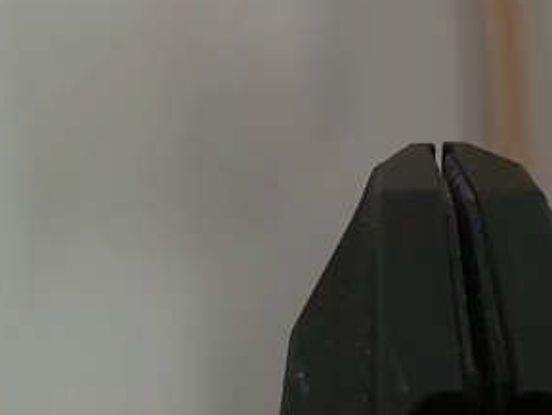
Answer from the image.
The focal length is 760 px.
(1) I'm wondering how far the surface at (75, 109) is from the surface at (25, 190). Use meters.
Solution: 0.014 m
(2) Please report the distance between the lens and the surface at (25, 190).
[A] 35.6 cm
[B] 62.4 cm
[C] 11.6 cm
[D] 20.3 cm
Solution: [C]
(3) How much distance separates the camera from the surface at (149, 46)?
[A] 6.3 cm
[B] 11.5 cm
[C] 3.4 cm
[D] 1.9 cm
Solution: [B]
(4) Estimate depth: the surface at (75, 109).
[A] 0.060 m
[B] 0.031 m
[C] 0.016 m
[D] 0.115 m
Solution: [D]
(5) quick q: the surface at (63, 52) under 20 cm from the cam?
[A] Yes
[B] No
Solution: [A]
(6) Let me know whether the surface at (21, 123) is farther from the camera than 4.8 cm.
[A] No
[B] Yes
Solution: [B]
